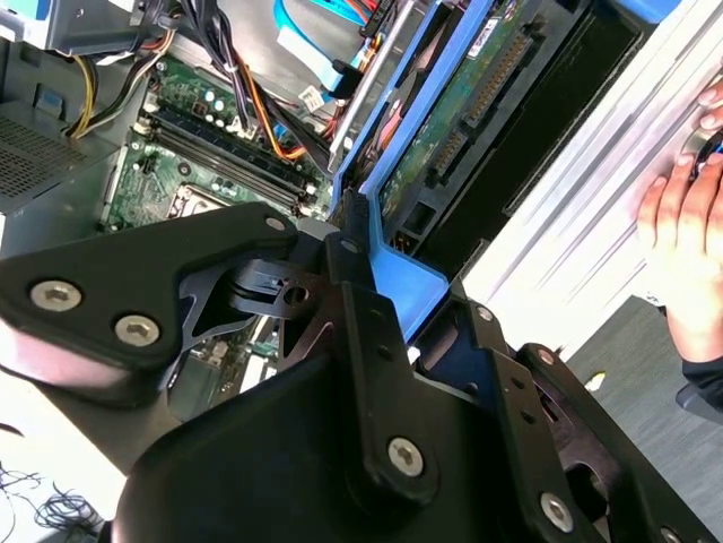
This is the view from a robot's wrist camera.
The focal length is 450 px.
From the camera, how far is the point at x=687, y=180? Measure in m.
0.391 metres
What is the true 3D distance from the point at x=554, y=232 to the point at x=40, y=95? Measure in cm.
48.4 centimetres
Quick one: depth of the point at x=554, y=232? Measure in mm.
446 millimetres
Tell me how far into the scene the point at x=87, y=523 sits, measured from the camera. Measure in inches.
73.1 inches
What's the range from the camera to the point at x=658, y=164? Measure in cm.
41.1 centimetres
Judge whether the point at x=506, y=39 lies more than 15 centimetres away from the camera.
no
